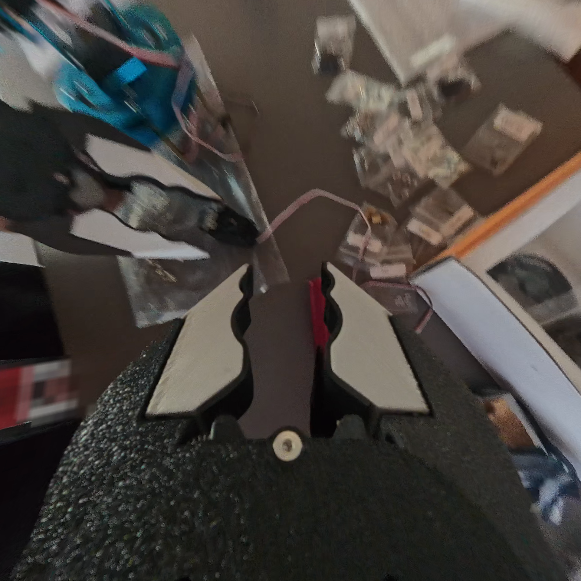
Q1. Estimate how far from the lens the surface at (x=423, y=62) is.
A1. 240 mm

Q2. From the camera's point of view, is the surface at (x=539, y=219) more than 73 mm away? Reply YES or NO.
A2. YES

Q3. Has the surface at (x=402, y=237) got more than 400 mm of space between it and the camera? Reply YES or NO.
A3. NO

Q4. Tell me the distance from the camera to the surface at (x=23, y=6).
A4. 173 mm

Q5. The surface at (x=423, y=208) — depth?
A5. 226 mm

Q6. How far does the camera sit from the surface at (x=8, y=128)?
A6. 157 mm

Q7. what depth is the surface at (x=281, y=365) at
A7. 235 mm

